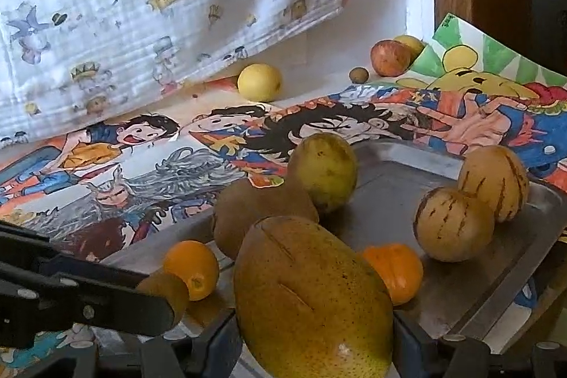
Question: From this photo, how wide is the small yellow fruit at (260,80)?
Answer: 5.9 cm

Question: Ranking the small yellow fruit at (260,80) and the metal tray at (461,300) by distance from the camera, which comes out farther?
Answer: It would be the small yellow fruit.

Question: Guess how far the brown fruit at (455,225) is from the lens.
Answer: Estimated at 22.4 cm.

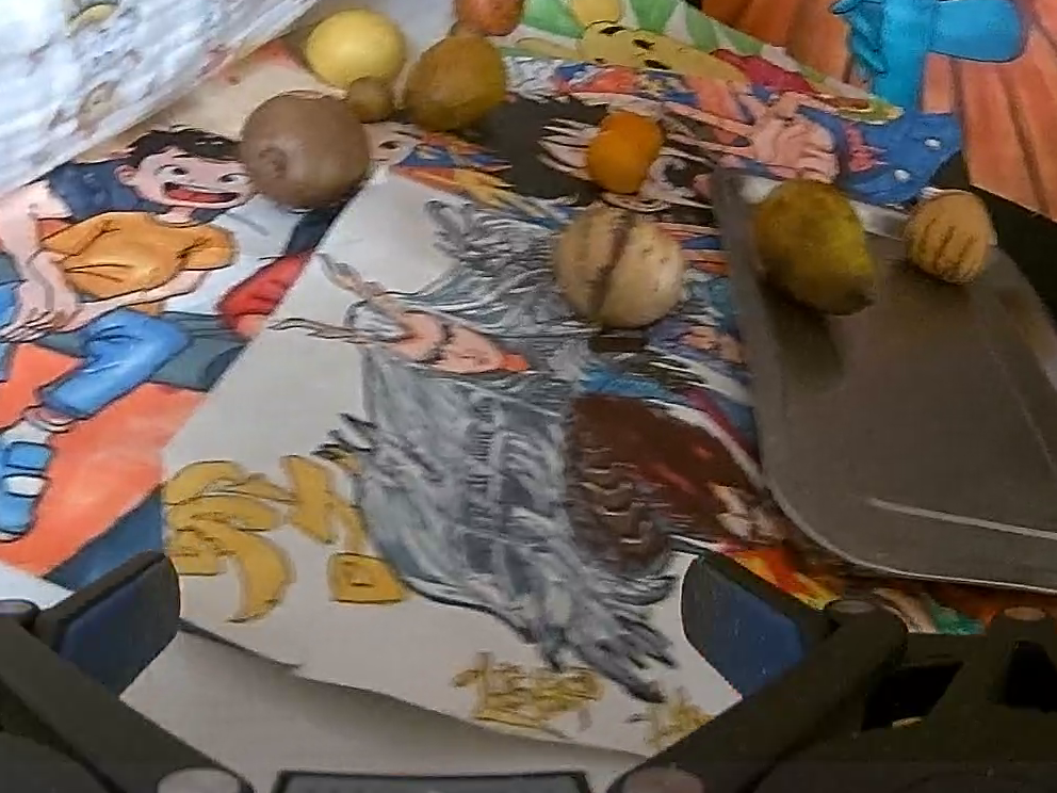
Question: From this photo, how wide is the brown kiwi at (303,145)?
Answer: 5.5 cm

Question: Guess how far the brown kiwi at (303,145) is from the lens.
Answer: Estimated at 31.4 cm.

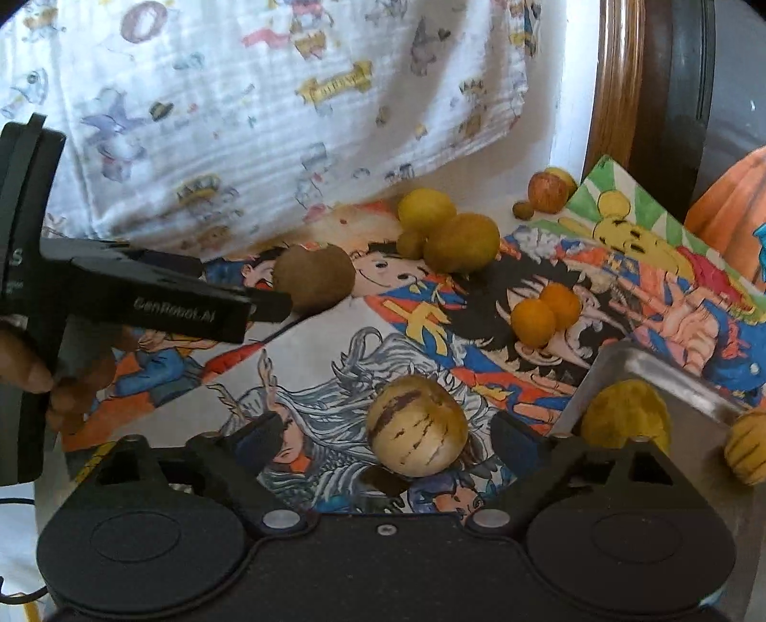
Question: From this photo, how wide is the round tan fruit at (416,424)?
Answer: 4.5 cm

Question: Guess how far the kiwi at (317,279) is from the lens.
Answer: Estimated at 24.5 cm.

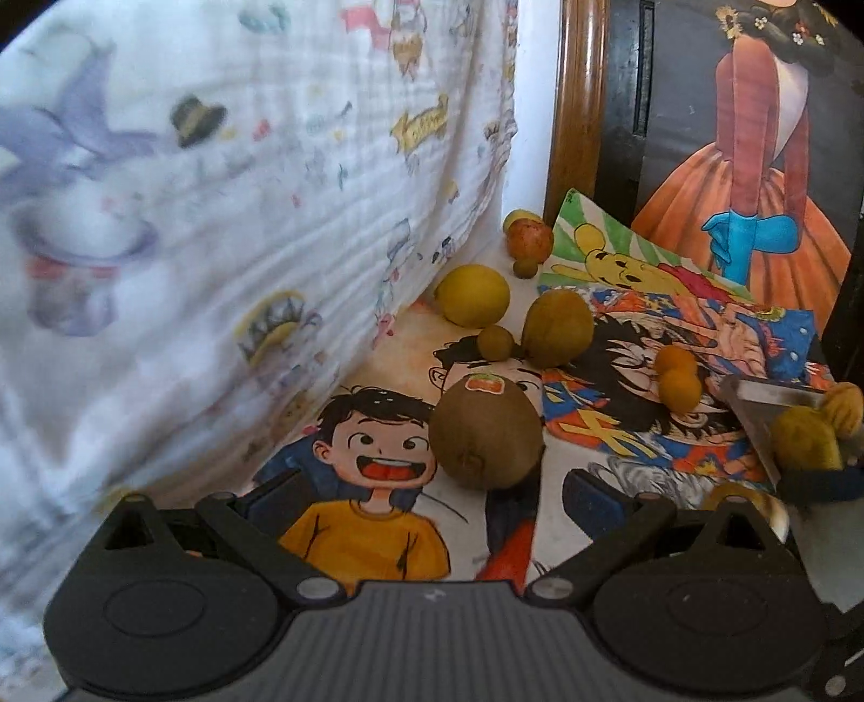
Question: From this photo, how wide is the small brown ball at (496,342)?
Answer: 2.7 cm

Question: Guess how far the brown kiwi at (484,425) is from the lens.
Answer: Estimated at 17.4 cm.

